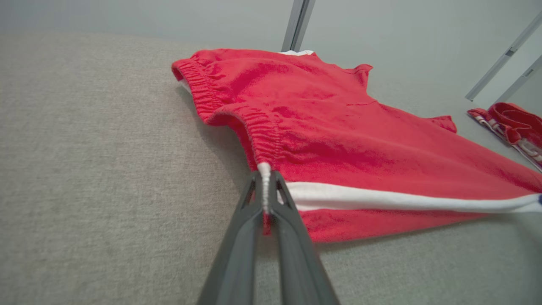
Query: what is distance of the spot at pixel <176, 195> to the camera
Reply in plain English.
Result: About 13.5 cm from the camera.
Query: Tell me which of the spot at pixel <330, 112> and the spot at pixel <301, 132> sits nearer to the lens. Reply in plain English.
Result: It looks like the spot at pixel <301, 132> is nearer.
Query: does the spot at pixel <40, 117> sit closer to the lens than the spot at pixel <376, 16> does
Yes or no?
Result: Yes.
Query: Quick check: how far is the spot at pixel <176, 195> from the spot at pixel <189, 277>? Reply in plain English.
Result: roughly 5.0 cm
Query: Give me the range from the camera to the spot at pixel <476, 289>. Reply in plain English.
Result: Approximately 15.0 cm.
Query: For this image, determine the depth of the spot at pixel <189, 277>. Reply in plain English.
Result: Its depth is about 10.9 cm.
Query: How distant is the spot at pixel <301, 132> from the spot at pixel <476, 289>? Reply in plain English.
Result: ~18.1 cm
